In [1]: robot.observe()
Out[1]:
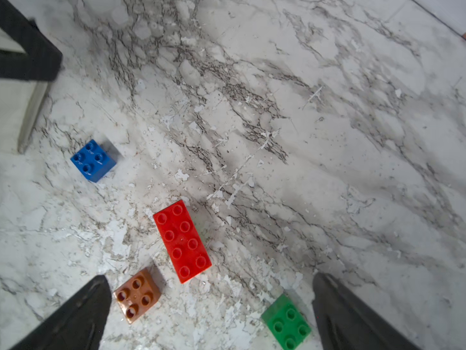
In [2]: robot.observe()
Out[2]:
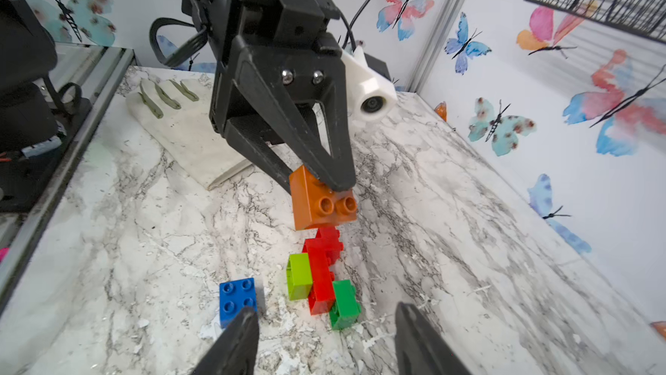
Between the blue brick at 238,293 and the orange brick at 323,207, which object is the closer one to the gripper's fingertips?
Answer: orange brick
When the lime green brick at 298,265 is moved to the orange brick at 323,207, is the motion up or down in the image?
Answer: up
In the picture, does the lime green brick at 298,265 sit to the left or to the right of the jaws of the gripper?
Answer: left
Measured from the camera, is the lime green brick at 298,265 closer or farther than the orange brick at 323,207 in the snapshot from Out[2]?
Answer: farther
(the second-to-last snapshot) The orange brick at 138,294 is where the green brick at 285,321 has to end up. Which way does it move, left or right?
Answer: left
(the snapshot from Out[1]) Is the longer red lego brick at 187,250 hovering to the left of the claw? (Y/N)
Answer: Y.
